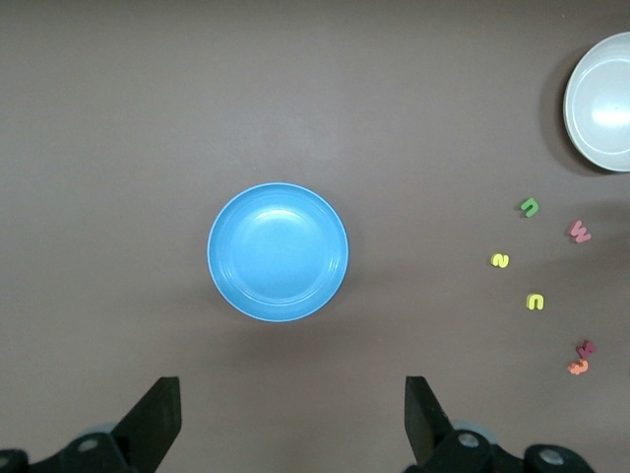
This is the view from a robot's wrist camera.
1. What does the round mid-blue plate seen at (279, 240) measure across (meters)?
about 0.196 m
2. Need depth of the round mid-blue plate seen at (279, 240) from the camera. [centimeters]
about 55.3 cm
